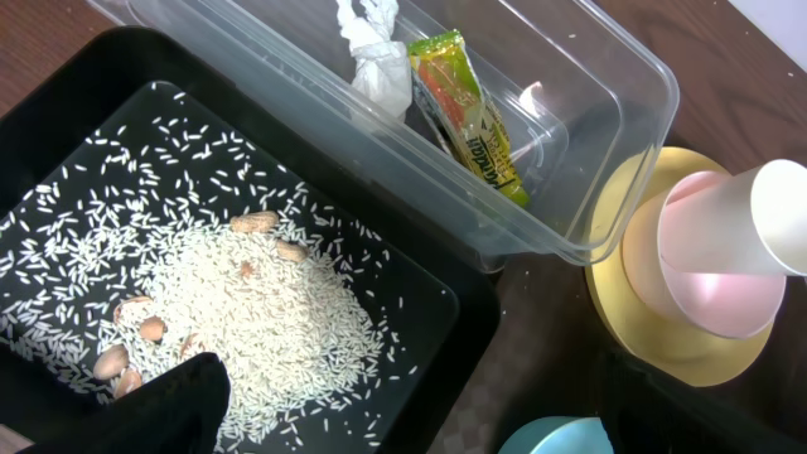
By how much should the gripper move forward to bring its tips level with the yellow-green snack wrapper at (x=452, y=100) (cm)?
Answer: around 21.7 cm
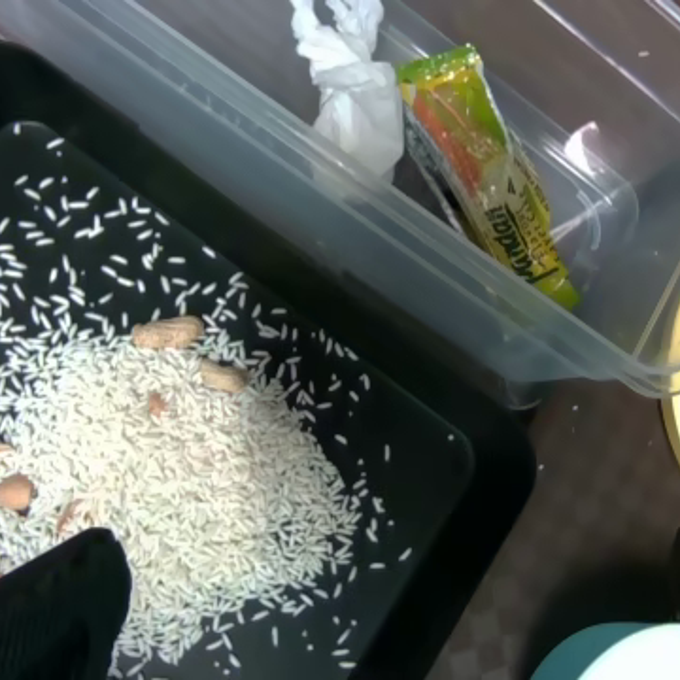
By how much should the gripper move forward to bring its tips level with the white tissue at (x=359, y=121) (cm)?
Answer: around 19.8 cm
